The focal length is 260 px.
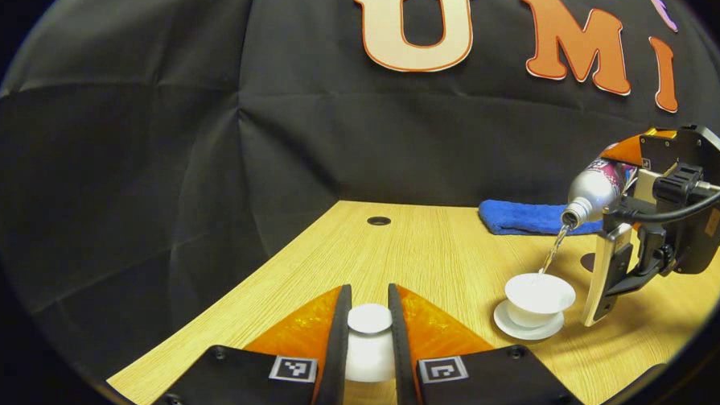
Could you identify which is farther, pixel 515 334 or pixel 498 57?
pixel 498 57

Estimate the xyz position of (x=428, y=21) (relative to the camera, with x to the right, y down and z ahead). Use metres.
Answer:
(0.166, -0.496, 0.461)

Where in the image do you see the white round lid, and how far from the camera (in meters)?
(368, 319), 0.113 meters

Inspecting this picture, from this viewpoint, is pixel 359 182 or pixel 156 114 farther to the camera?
pixel 359 182

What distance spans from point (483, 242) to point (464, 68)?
0.453m

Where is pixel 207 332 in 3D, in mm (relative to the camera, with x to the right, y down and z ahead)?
(-163, 162, 207)

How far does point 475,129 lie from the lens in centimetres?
56.1

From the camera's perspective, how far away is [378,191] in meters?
0.696

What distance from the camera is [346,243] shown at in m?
0.480

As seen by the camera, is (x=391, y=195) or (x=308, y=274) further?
(x=391, y=195)

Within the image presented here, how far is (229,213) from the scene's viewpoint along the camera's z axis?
599 millimetres

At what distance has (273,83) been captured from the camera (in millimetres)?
579

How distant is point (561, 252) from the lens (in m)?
0.375

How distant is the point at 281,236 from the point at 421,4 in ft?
2.737

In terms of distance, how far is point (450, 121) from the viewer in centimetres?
56.8

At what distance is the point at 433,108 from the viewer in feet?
1.846

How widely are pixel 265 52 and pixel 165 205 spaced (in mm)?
500

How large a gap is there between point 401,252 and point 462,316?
196 mm
